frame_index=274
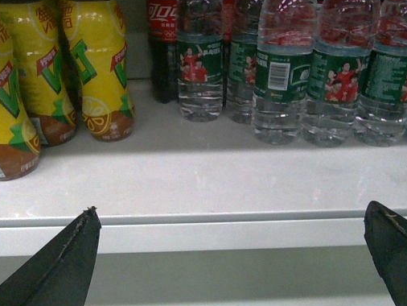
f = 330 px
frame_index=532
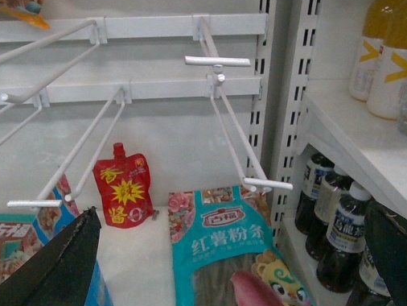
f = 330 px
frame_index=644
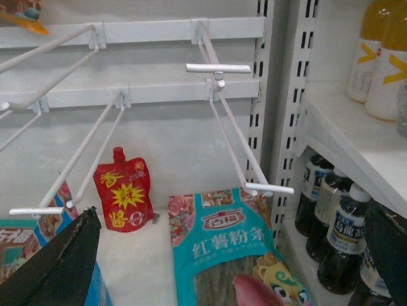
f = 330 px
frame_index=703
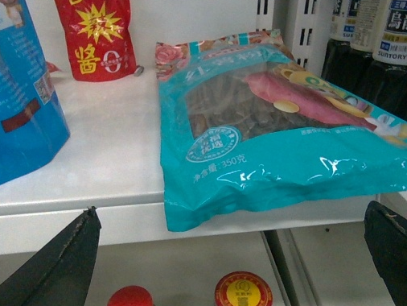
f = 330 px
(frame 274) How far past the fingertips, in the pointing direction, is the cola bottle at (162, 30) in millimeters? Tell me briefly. Around 406 millimetres to go.
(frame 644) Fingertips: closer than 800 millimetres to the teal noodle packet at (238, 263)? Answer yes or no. Yes.
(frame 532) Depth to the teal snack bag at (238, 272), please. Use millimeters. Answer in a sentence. The teal snack bag at (238, 272) sits about 470 millimetres away.
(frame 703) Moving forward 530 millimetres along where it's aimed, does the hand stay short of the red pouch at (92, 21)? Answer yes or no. No.
